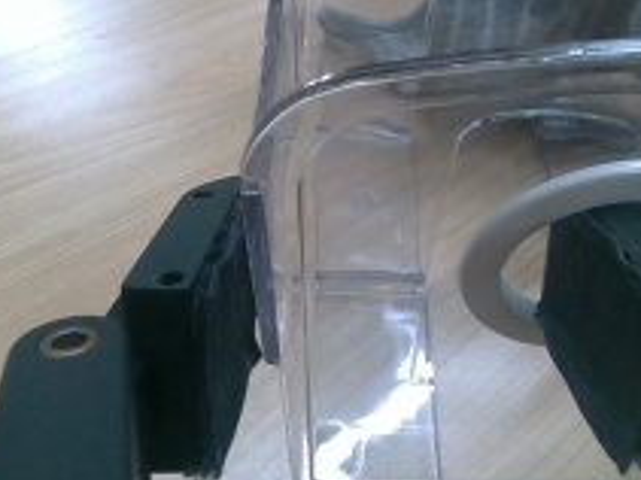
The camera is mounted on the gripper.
**What's the 3D distance pixel [13, 238] to pixel [329, 451] in centimetres? Round it. Leave out the unit.**
14

**For this photo, is pixel [86, 259] or pixel [34, 442] closer to the camera?**
pixel [34, 442]

**i need the depth for pixel [95, 396]
Answer in centimetres. Round it. Leave out the unit.**
7

